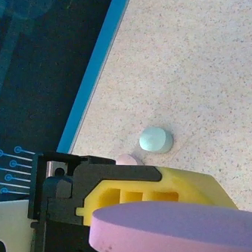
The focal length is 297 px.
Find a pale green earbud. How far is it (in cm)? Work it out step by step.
Pixel: (156, 140)
Opposite edges: (139, 137), (173, 143)
Size in the image = √((173 − 139)² + (143 − 137)²) = 35 px
True size ≈ 6.0 cm
Depth = focal length × true size ÷ size in the image = 297 × 6.0 ÷ 35 = 50.9 cm
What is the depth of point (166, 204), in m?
0.092
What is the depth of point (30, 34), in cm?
64.3
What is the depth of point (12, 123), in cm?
68.6
